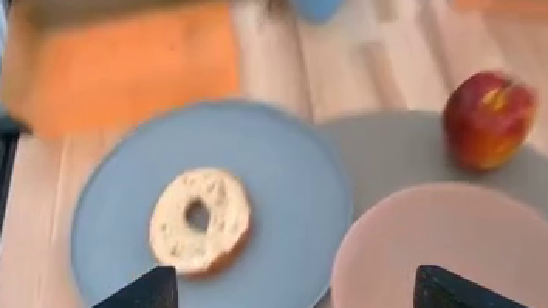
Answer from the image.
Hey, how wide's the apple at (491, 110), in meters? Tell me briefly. The width across the apple at (491, 110) works out to 0.068 meters.
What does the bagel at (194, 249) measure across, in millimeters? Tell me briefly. A grasp on the bagel at (194, 249) requires a jaw opening of about 93 millimeters.
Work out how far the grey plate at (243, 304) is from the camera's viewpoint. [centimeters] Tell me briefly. The estimated depth of the grey plate at (243, 304) from the camera is 43.0 centimeters.
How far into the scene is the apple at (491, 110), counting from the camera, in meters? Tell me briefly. The apple at (491, 110) sits 0.404 meters from the camera.
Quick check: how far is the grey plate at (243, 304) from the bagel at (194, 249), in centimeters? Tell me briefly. Going straight from the grey plate at (243, 304) to the bagel at (194, 249) covers 6.4 centimeters.
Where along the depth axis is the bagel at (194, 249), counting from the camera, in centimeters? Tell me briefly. The estimated depth of the bagel at (194, 249) from the camera is 44.3 centimeters.
